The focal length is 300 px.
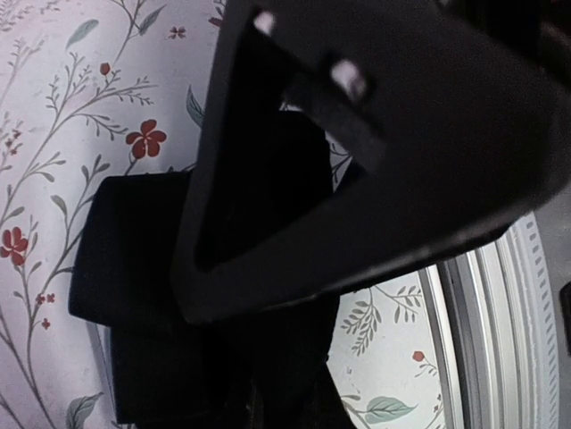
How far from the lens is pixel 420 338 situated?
0.140 m

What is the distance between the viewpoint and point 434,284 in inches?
6.89

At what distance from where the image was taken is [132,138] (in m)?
0.118

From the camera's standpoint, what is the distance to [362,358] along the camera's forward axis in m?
0.126

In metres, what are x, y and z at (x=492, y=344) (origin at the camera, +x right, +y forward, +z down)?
(0.140, 0.158, 0.090)

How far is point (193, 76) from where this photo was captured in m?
0.136

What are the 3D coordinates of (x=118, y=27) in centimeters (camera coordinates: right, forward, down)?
(-9.0, 12.9, -10.0)

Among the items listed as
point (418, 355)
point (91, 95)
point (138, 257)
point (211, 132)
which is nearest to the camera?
point (211, 132)

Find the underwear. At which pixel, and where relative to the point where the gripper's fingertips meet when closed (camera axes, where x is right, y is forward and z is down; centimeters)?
(134, 259), offset (-4.4, -1.2, -3.7)

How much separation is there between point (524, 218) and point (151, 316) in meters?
0.275

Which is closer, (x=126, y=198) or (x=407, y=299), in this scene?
(x=126, y=198)

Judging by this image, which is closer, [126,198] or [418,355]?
[126,198]

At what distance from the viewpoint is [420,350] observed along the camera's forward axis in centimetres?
13.7

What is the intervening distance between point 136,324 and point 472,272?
7.33 inches

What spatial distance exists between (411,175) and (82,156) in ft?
0.415

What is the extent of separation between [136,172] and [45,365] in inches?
3.46

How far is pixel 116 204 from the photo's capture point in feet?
0.285

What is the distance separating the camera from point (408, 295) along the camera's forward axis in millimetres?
144
